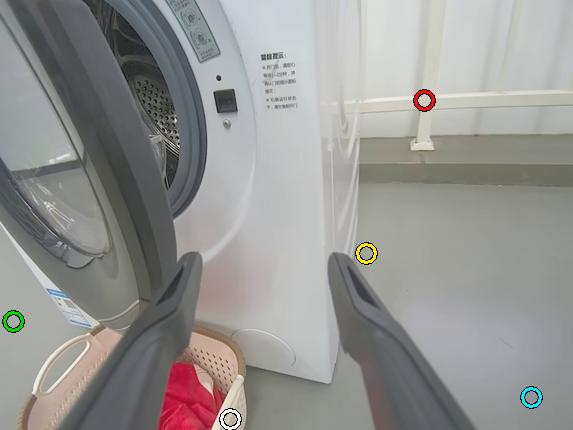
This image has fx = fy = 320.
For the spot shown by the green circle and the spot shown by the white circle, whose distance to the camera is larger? the spot shown by the green circle
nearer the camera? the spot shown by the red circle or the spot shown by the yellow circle the spot shown by the yellow circle
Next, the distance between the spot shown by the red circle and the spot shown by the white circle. 1187 mm
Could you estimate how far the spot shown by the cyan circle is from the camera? 517 mm
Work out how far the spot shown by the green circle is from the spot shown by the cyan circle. 1169 mm
